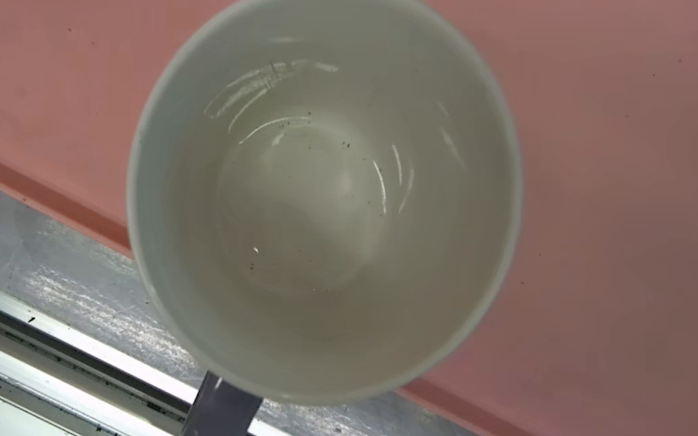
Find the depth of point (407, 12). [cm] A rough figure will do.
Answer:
about 10 cm
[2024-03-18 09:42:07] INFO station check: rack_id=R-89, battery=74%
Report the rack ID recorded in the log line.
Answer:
The rack ID is R-89.
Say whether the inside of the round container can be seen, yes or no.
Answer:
Yes, its inside can be seen.
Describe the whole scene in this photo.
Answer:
The camera looks down into a pale, round cup with shiny inner walls and a few small dark specks inside. Behind it is a flat pinkish surface with a raised edge. At the lower left are a grey metallic surface and some silvery rails, with a dark strip reaching up to the cup's rim.
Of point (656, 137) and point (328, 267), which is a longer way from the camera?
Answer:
point (656, 137)
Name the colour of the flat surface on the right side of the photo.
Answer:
It is a dusty pink.
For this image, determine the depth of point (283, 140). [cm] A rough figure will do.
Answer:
about 17 cm
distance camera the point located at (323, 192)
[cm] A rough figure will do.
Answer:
about 18 cm
